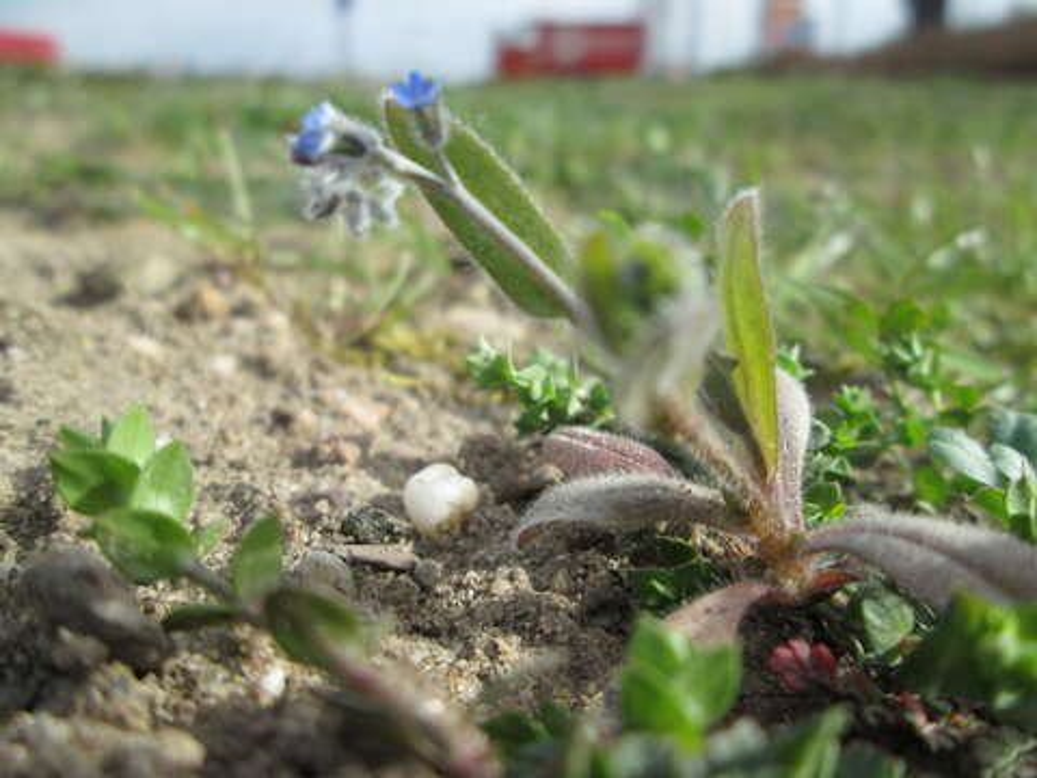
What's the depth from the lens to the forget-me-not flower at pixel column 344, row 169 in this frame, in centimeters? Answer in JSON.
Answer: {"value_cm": 10.5}
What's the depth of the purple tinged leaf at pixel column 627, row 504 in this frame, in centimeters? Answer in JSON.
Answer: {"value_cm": 10.9}
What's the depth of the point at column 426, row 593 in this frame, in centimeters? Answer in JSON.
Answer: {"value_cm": 11.5}
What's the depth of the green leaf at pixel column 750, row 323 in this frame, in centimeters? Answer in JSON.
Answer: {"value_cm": 10.9}
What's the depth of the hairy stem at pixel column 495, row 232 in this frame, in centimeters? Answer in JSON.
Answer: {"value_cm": 10.5}
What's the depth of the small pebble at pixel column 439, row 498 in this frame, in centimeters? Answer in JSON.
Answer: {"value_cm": 12.3}
